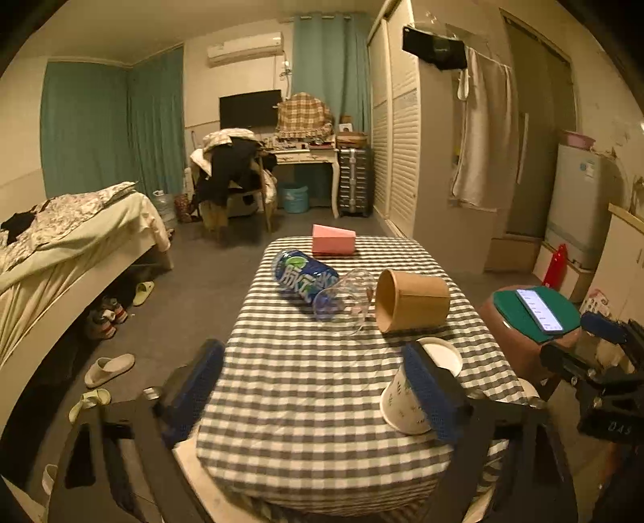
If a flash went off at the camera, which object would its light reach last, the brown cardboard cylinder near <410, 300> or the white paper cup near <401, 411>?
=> the brown cardboard cylinder
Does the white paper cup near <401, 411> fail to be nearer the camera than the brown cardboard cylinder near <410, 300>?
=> no
